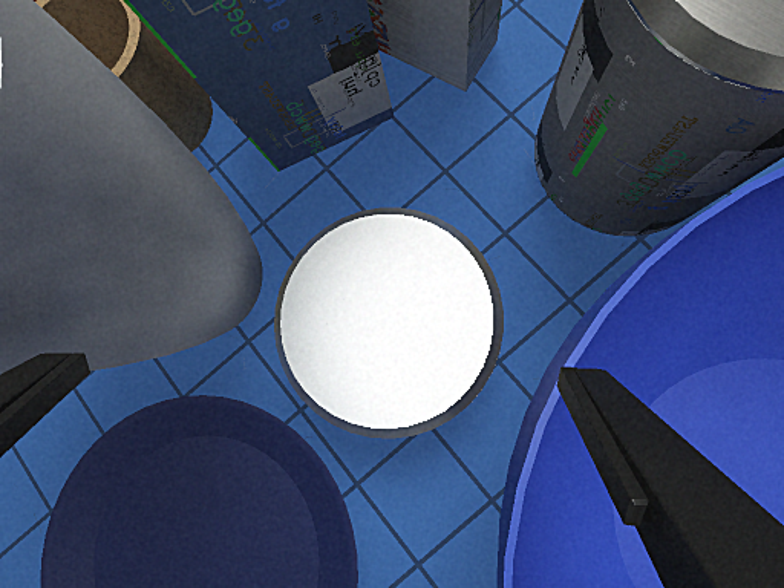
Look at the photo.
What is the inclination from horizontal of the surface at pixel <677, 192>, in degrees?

90 deg

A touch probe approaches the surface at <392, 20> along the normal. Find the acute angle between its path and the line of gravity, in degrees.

90 deg

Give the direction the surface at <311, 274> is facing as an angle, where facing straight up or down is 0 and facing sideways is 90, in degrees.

0 deg

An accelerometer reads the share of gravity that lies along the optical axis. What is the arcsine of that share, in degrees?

79 deg

